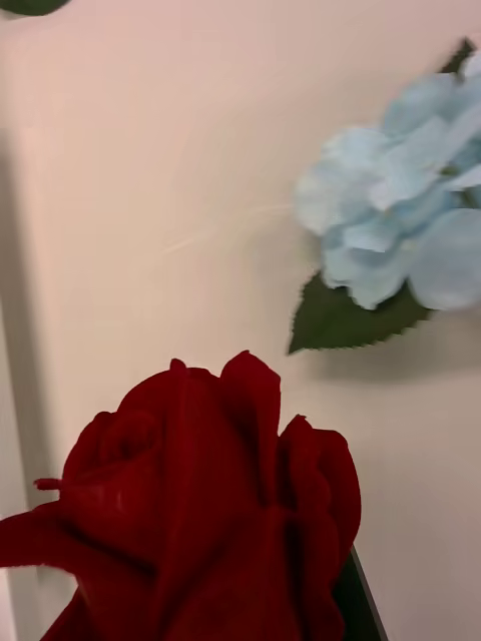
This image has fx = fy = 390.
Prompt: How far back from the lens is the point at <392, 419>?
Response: It's about 9.1 in away.

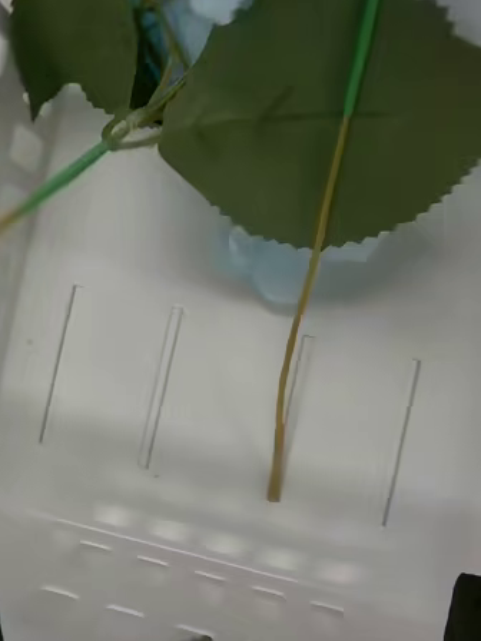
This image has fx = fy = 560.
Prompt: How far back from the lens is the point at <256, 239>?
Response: It's about 9.9 in away.

